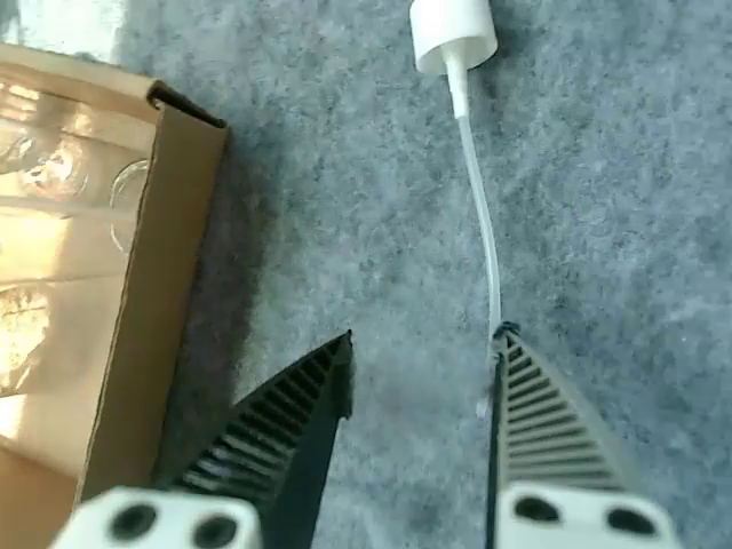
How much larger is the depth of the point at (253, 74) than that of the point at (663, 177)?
The point at (253, 74) sits deeper in the scene than the point at (663, 177), by 3 centimetres.

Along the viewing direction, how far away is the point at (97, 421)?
The depth of the point at (97, 421) is 15 centimetres.

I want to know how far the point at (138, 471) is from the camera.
Along the camera's viewing axis, the point at (138, 471) is 18 centimetres out.

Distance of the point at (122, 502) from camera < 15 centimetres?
Yes

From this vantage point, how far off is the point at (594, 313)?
The point at (594, 313) sits 15 centimetres from the camera.

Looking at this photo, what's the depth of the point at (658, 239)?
In this image, the depth of the point at (658, 239) is roughly 15 centimetres.

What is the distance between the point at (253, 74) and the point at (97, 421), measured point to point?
The 3D distance between the point at (253, 74) and the point at (97, 421) comes to 12 centimetres.

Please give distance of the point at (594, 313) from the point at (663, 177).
The real-world distance between the point at (594, 313) and the point at (663, 177) is approximately 4 centimetres.

